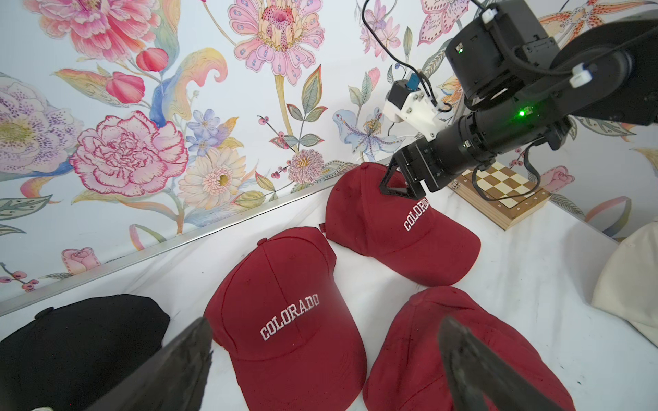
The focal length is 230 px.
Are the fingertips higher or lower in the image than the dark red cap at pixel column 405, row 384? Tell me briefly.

In the image, the fingertips appear higher than the dark red cap at pixel column 405, row 384.

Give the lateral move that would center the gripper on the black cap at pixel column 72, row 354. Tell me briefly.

Estimate: 10.7 inches to the left.

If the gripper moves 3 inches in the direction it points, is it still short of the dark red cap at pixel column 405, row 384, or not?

No

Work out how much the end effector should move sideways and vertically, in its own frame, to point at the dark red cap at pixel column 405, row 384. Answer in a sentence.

Move the gripper 3.0 inches to the right and 6.2 inches down.

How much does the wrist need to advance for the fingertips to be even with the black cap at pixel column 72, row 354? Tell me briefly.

The black cap at pixel column 72, row 354: 3.5 inches.

